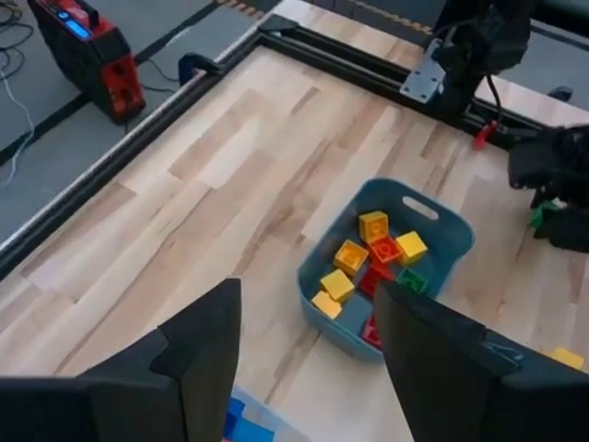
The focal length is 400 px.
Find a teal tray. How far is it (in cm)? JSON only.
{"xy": [415, 213], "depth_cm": 50.5}
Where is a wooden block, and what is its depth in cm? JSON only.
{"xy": [410, 243], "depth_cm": 50.3}
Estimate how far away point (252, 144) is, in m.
0.624
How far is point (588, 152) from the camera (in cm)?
44.0
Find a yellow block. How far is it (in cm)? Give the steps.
Location: (336, 284)
Opposite edges: (328, 275), (348, 296)
Apparent span = sqrt((348 - 328)^2 + (296 - 275)^2) = 29 px
Real span: about 3.4 cm
Depth = focal length * real span / apparent span = 400 * 3.4 / 29 = 46.9 cm
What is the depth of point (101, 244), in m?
0.517
